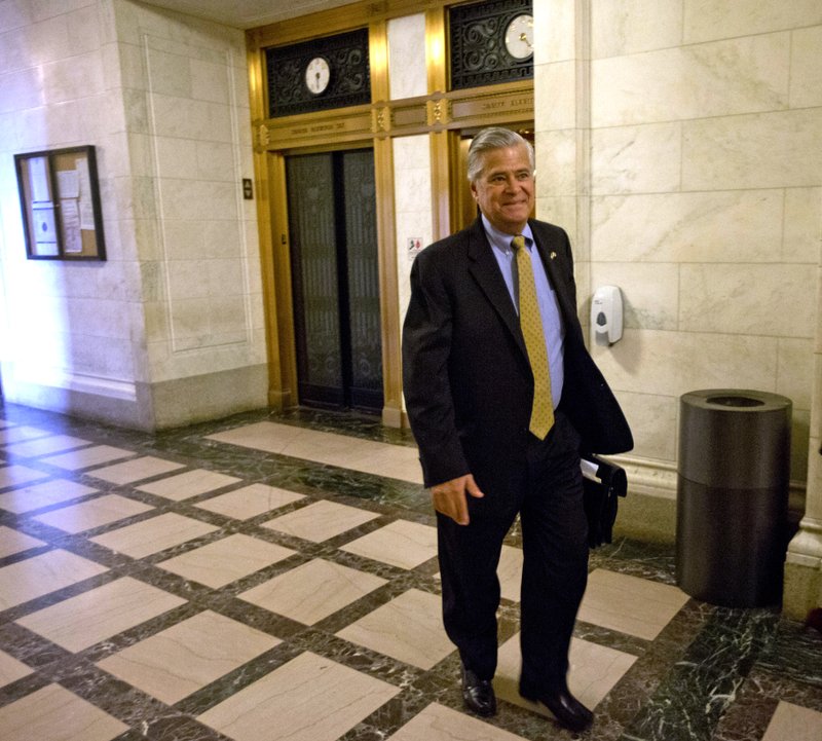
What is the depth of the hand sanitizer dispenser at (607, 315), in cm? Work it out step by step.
Opposite edges: (607, 285), (607, 346)
True size ≈ 27.6 cm
Size in the image = 346 − 285 = 61 px
Focal length ≈ 800 px
Depth = focal length × true size ÷ size in the image = 800 × 27.6 ÷ 61 = 362.0 cm
